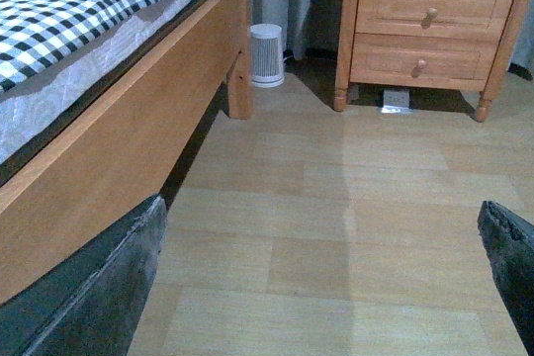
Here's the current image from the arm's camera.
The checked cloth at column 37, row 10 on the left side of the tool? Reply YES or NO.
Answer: YES.
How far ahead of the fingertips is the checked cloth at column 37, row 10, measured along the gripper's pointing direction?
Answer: Roughly 29.9 centimetres.
